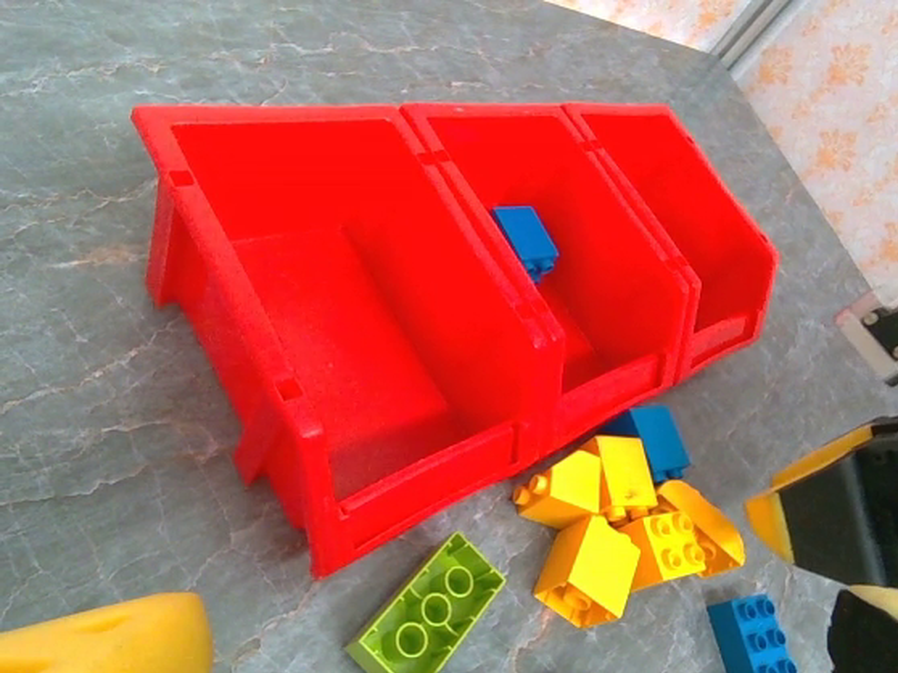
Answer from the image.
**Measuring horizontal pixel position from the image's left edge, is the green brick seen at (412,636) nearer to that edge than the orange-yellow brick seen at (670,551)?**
yes

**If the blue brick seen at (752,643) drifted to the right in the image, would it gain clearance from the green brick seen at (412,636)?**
yes

